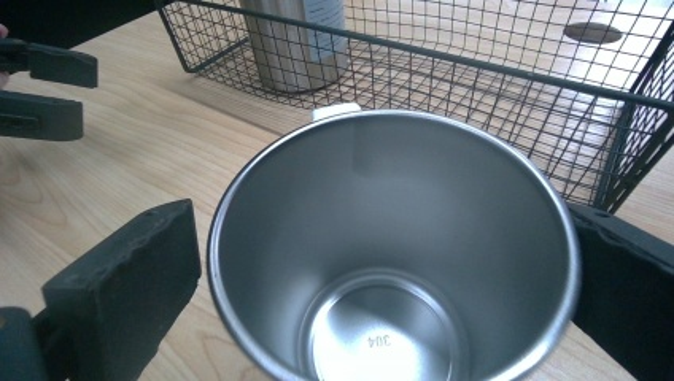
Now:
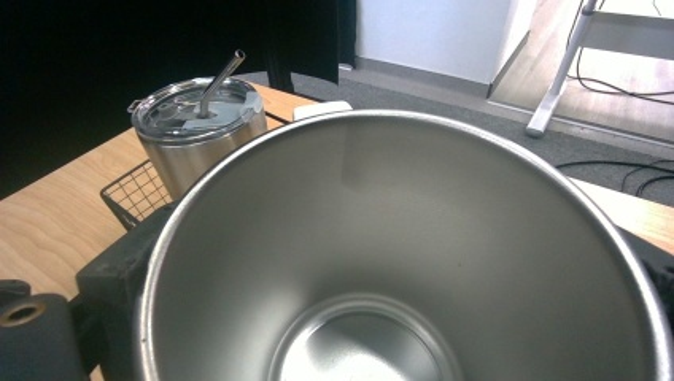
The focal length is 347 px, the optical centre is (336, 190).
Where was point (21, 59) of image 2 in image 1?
out of view
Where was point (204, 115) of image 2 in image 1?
out of view
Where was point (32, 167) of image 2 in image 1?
hidden
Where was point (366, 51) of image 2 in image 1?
out of view
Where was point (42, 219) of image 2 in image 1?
hidden
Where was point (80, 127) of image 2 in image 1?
hidden
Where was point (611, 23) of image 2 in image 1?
out of view
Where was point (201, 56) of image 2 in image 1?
out of view
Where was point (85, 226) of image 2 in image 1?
[129, 71]
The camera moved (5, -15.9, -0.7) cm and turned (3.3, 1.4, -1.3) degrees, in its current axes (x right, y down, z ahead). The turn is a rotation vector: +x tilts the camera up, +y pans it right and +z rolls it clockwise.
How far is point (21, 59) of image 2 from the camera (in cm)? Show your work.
Same point in image 1: out of view, so can't triangulate
Depth by eye ≈ 82.6 cm
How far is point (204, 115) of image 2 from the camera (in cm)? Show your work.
Same point in image 1: out of view, so can't triangulate
Depth by eye ≈ 23.4 cm
